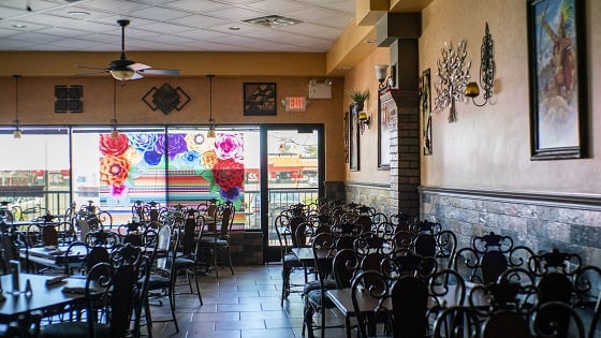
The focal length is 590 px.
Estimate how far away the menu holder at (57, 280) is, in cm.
394.9
